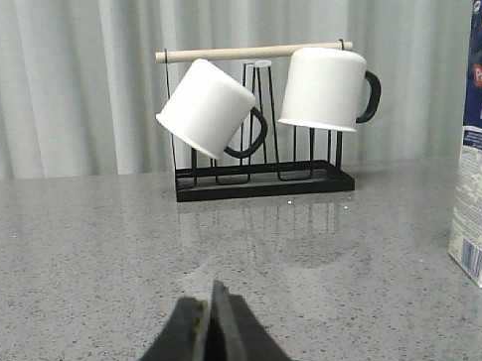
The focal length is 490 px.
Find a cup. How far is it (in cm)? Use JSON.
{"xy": [325, 76], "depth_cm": 54.5}
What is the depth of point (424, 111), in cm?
76.9
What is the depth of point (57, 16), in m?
0.715
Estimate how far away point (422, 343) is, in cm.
29.7
